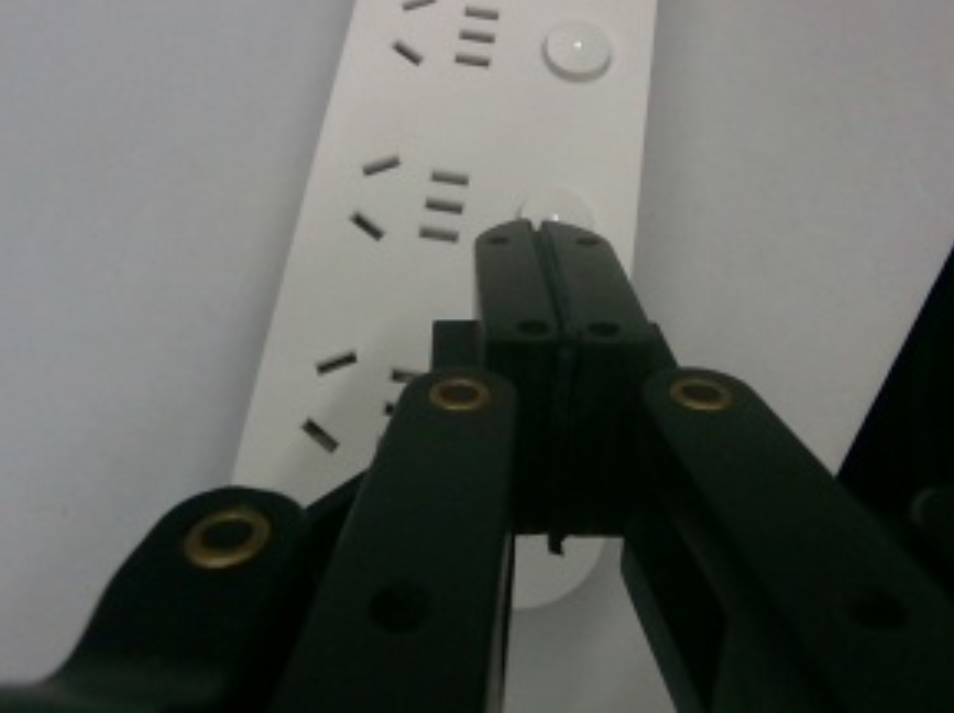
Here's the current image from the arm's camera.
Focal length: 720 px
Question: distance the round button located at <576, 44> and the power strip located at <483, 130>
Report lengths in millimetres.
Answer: ~30 millimetres

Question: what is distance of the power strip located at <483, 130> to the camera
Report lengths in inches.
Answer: ~6.1 inches

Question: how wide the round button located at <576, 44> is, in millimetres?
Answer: ~14 millimetres

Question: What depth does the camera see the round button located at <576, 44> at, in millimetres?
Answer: ~160 millimetres

